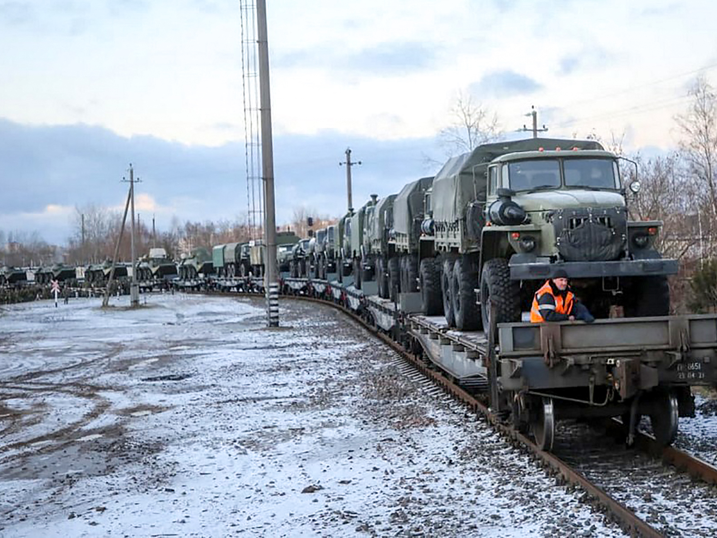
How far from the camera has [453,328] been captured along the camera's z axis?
42.2ft

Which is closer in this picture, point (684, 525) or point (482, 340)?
point (684, 525)

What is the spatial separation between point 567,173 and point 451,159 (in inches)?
122

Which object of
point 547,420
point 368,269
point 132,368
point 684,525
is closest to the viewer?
point 684,525

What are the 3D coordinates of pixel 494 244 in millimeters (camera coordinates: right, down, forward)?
(1604, -287, 10891)

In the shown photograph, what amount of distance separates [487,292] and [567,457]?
2.56m

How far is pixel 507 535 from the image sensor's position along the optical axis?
6.59 meters

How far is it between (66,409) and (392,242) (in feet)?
27.0

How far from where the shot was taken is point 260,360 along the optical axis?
18.9 m

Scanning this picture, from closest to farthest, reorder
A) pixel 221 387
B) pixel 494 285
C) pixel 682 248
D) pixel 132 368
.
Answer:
1. pixel 494 285
2. pixel 221 387
3. pixel 132 368
4. pixel 682 248

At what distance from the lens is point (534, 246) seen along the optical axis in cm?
1028

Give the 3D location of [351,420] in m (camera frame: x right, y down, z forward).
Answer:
(-0.09, 1.90, 11.61)

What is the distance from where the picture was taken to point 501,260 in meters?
10.6

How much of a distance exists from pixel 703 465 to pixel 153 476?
5.09 metres

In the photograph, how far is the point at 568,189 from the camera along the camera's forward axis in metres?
11.0

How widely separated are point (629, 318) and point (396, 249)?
11112 mm

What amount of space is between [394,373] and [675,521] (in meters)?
9.33

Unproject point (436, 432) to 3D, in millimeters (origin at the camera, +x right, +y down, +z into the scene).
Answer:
(890, 1864, 10535)

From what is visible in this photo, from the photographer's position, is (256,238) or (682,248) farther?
(256,238)

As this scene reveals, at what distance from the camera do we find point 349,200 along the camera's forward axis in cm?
4969

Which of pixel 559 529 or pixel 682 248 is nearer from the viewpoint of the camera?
pixel 559 529

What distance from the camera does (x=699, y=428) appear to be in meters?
9.82

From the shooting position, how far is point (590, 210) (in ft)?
32.8
